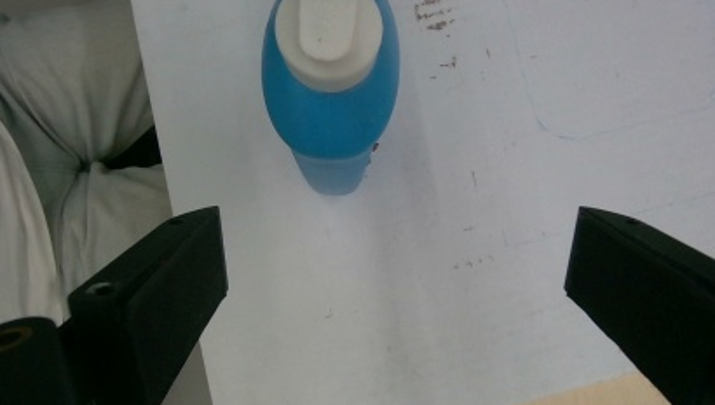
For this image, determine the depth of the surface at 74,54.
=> 41.2 cm
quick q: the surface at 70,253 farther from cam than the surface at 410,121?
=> Yes
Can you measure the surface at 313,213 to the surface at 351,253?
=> 4.3 cm
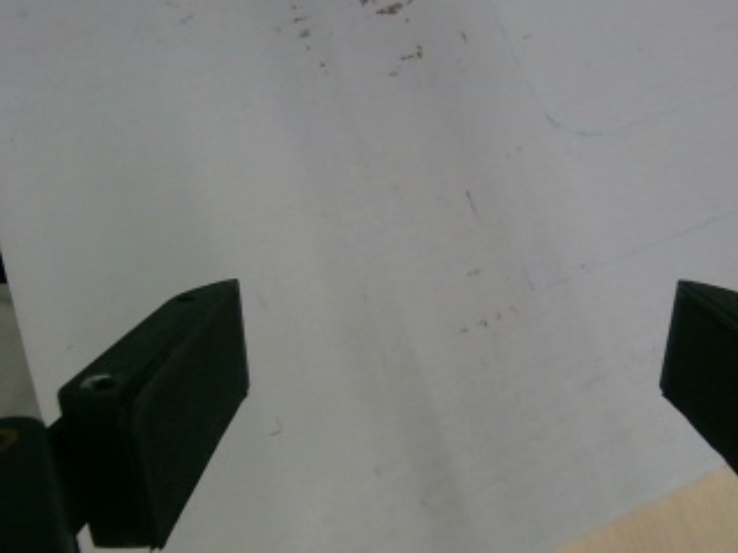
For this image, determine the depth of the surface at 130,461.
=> 6.5 cm
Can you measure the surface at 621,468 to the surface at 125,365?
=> 25.6 cm
